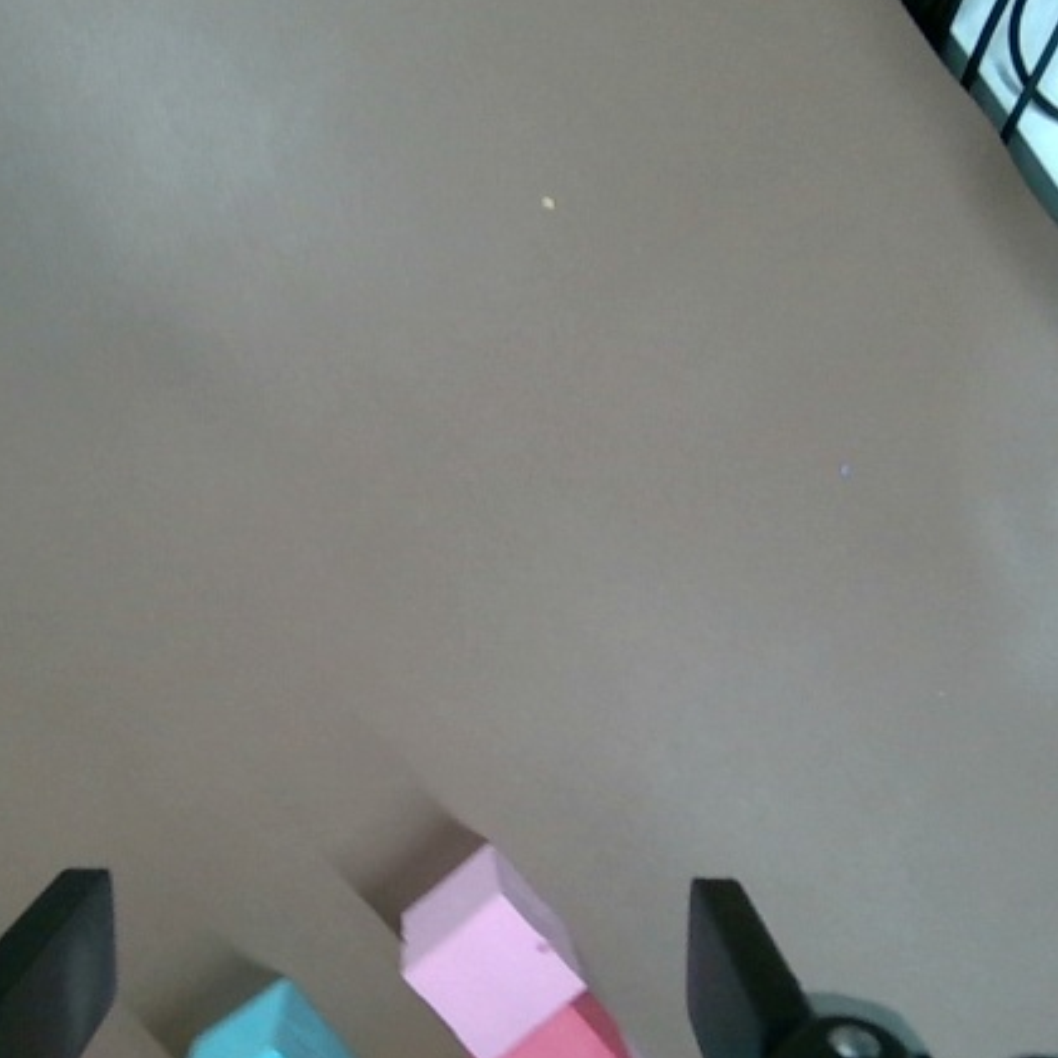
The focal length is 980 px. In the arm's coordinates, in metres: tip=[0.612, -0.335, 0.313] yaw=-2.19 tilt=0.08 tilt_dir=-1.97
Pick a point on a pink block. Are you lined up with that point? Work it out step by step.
Pink block: at (487, 953)
Going straight down, the gripper lands at: (391, 642)
Error right in the picture ≈ 0.039 m
Error up in the picture ≈ -0.131 m
Picture right, in the arm's axes = (cos(yaw), sin(yaw)) = (cos(-2.19), sin(-2.19)) = (-0.580, -0.814)
Picture up, in the arm's axes = (-sin(yaw), cos(yaw)) = (0.814, -0.580)
Move = error right × picture right + error up × picture up = 0.039 × (-0.580, -0.814) + (-0.131) × (0.814, -0.580) = (-0.129, 0.044) m
Goal = tip + move = (0.612, -0.335) + (-0.129, 0.044) = (0.483, -0.291) m
Length of the move = √((-0.129)² + 0.044²) = 0.136 m
Lined up (within 0.02 m)? 0.136 ≥ 0.02, so no
